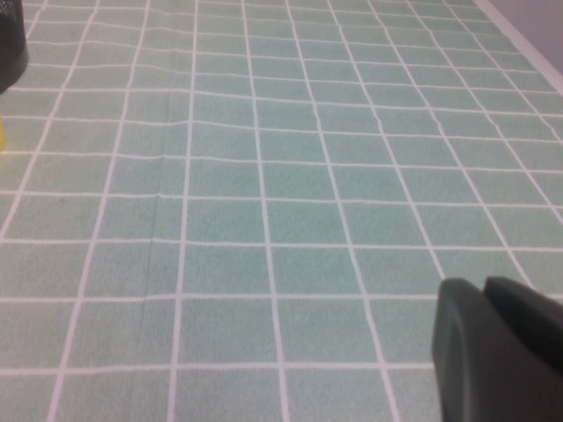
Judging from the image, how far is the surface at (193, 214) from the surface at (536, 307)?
about 25.7 cm
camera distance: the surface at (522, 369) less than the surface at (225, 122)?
yes
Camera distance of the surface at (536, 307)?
about 10.0 cm
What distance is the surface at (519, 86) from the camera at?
about 51.0 cm
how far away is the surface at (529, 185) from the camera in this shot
about 39.0 cm
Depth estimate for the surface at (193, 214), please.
about 33.5 cm
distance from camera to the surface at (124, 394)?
about 24.1 cm
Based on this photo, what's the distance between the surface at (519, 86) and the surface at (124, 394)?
about 45.0 cm
